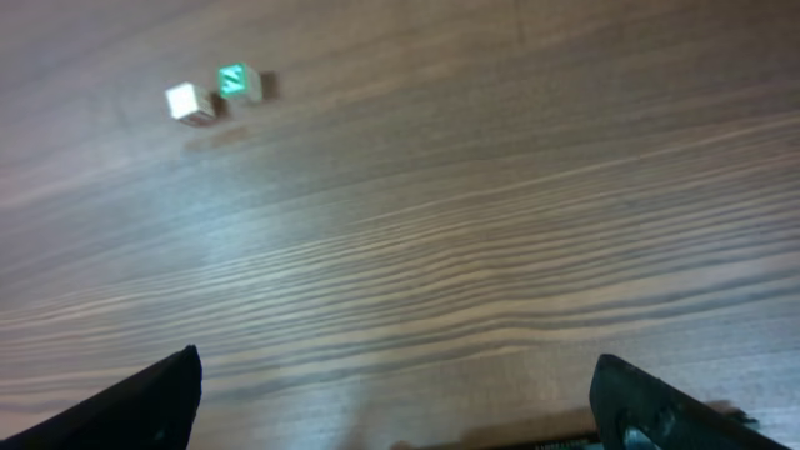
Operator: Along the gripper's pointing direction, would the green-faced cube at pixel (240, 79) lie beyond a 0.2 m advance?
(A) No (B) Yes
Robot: (B)
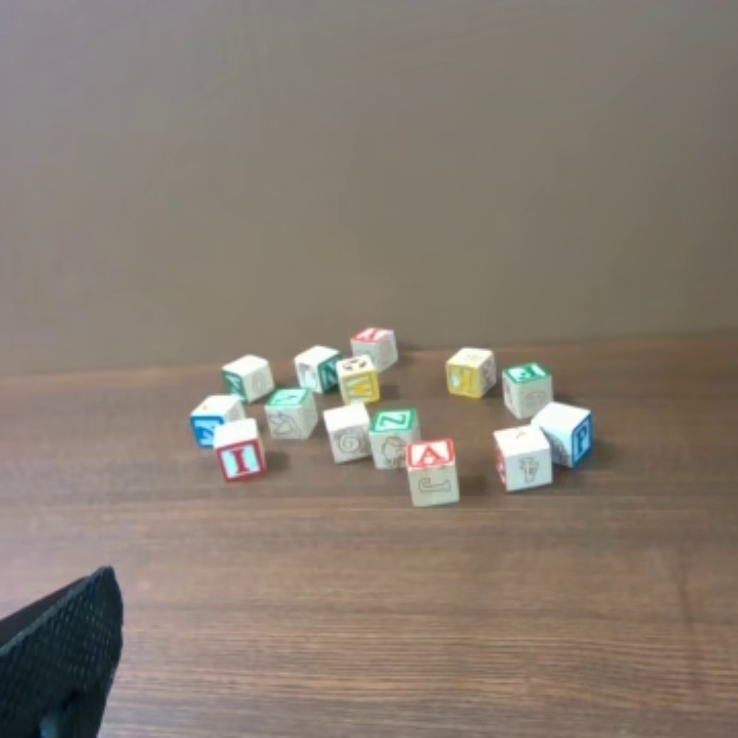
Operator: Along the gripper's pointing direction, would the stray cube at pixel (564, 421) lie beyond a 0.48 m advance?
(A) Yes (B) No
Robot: (B)
